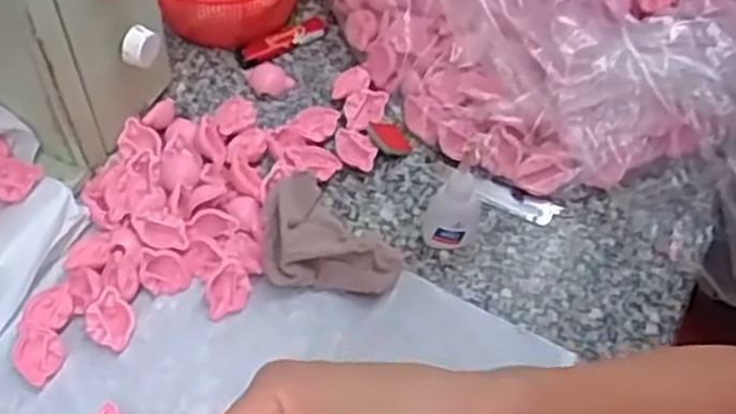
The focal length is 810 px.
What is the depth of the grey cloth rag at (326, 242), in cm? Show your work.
Edge pixels: (262, 257), (403, 257)
Actual size ~ 9.0 cm
Apparent size = 403 - 262 = 141 px
Distance = focal length * actual size / apparent size = 810 * 9.0 / 141 = 51.7 cm
